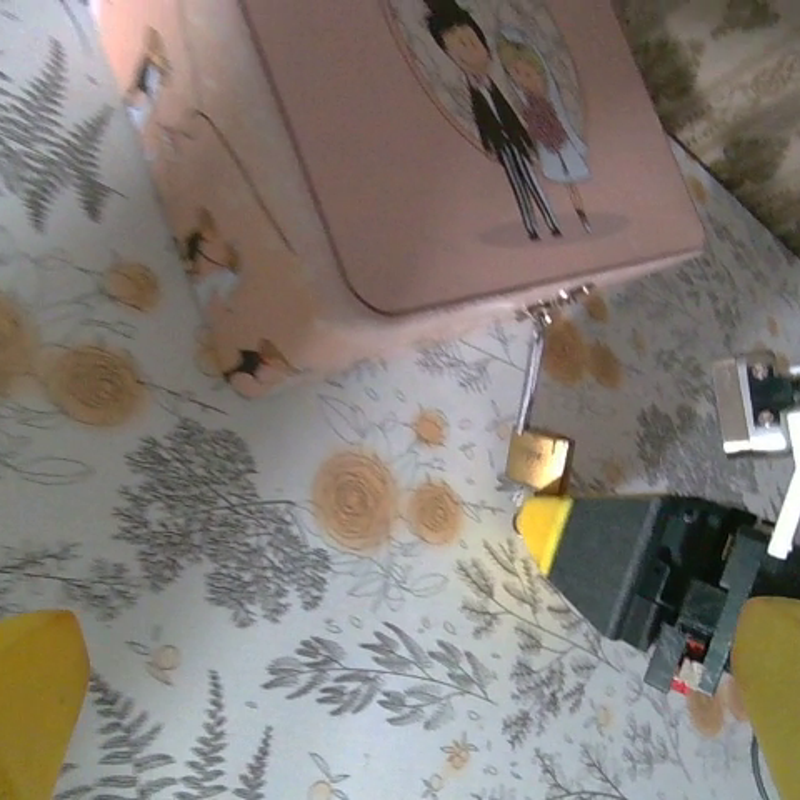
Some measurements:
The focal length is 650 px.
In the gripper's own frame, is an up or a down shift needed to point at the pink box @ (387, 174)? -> Up.
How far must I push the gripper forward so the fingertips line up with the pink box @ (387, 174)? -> 0.140 metres forward.
